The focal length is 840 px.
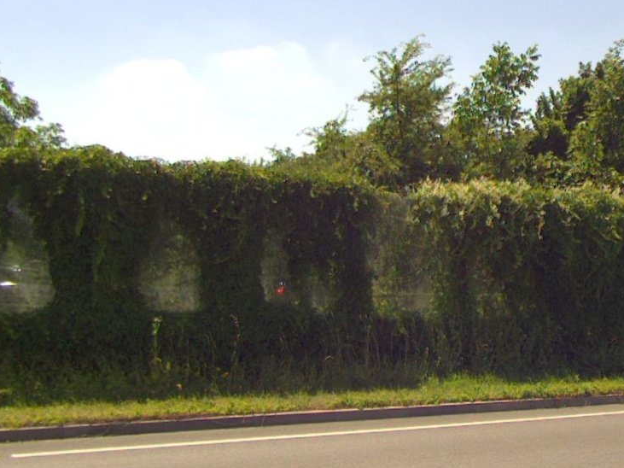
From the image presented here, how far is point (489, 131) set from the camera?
854 inches

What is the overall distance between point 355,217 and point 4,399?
573cm

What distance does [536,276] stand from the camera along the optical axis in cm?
1491

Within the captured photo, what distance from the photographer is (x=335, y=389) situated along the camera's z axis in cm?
1080

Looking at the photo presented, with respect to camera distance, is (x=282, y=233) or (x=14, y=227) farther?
(x=282, y=233)

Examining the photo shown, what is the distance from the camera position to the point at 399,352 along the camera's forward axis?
1313 centimetres

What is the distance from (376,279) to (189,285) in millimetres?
3075

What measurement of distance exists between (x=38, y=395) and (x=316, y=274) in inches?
190

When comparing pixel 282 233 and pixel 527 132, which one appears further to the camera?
pixel 527 132

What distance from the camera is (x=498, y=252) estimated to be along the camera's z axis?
1455cm

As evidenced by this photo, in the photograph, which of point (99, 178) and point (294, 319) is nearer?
point (99, 178)

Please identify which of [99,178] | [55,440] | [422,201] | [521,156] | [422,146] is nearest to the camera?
[55,440]

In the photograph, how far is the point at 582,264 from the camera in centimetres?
1500

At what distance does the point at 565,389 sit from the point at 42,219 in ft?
24.9

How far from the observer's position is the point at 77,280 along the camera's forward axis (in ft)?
39.1

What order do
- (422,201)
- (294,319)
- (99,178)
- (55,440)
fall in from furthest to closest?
1. (422,201)
2. (294,319)
3. (99,178)
4. (55,440)

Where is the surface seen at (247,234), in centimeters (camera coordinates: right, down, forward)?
(-92, 1, 1277)

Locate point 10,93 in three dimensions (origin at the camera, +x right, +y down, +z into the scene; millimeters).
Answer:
(-9753, -4380, 29711)

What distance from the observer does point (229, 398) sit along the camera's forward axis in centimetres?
966

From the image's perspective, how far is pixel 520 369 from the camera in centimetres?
1333

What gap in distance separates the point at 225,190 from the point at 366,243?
255 cm

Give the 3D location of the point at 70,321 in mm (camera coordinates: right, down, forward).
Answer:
(-3201, 1146, 11793)

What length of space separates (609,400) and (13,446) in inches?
296
